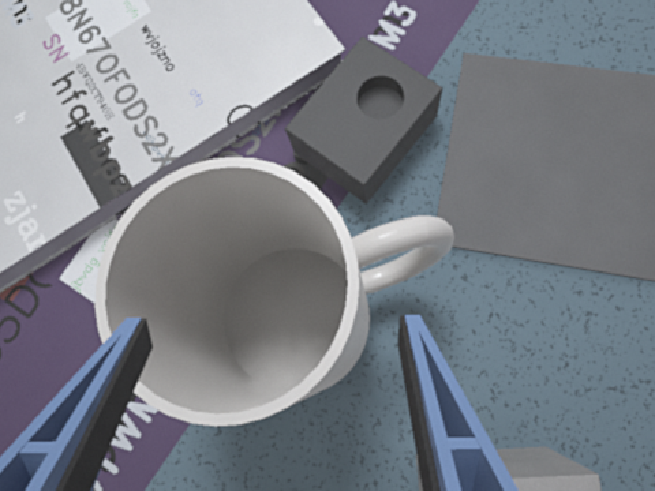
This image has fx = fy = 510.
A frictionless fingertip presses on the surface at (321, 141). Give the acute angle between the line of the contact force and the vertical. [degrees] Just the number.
0

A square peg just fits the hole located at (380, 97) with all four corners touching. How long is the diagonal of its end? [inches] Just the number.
0.9

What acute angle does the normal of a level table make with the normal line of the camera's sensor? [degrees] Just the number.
14

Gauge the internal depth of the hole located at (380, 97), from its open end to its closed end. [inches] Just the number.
0.4

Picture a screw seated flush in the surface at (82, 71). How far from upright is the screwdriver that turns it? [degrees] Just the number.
0

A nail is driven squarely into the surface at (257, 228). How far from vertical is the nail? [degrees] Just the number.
90

